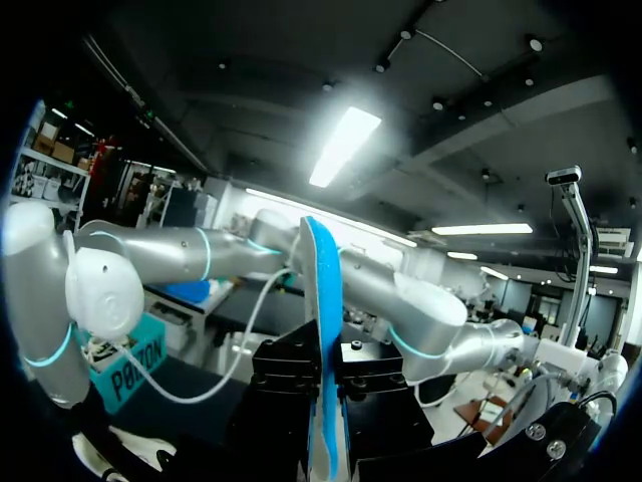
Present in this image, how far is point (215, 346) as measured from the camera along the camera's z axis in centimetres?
131.5

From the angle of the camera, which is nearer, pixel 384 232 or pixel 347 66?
pixel 347 66

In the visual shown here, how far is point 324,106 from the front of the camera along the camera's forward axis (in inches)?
94.20

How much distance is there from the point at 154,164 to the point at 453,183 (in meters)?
6.608

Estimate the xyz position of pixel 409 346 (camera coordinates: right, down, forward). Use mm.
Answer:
(150, 181, 332)

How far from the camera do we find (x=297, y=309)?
6.630ft

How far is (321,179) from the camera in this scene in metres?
3.403

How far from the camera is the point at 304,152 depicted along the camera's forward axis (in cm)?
370.5

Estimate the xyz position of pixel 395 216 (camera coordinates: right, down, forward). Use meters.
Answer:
(1.818, -0.793, 5.362)

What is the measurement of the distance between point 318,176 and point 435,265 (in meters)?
4.233

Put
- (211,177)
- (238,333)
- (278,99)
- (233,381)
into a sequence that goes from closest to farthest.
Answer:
(233,381)
(238,333)
(278,99)
(211,177)

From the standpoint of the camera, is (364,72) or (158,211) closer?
(364,72)

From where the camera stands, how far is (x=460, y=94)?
1398 mm

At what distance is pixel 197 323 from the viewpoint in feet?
4.119

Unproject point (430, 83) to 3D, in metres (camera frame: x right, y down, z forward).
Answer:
(1.041, -1.625, 1.461)

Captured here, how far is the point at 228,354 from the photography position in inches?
46.87

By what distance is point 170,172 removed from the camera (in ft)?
13.047

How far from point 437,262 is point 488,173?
3.500 meters

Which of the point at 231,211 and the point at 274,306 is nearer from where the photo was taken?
the point at 274,306

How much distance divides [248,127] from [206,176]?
2482 millimetres

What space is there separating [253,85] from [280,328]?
299.0 centimetres

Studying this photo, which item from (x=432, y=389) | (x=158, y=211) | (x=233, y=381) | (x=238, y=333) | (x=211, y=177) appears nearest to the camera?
(x=233, y=381)

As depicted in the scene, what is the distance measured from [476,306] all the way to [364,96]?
16.994 ft
